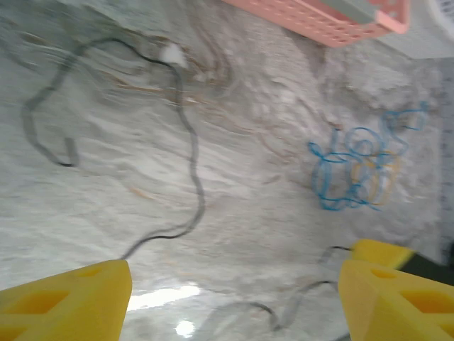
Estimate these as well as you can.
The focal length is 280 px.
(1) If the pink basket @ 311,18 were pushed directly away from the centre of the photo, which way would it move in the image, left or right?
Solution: right
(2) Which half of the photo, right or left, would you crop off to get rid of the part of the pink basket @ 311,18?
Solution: right
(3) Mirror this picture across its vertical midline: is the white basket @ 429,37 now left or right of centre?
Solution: left
